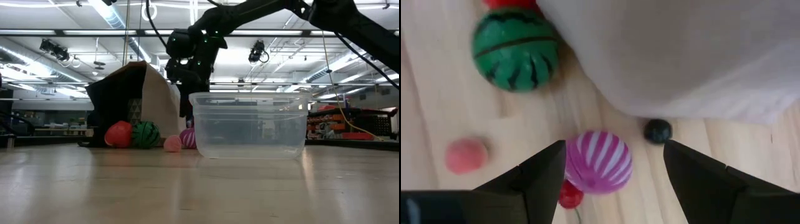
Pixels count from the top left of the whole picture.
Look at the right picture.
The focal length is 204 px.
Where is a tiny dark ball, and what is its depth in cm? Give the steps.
Location: (658, 131)
Edge pixels: (643, 131), (671, 131)
Size in the image = 671 − 643 = 28 px
True size ≈ 2.4 cm
Depth = focal length × true size / size in the image = 204 × 2.4 / 28 = 17.5 cm
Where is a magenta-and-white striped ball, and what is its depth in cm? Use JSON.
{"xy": [599, 162], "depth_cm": 14.4}
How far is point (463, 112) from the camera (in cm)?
18.8
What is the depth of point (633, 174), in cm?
18.7
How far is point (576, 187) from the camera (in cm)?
15.5
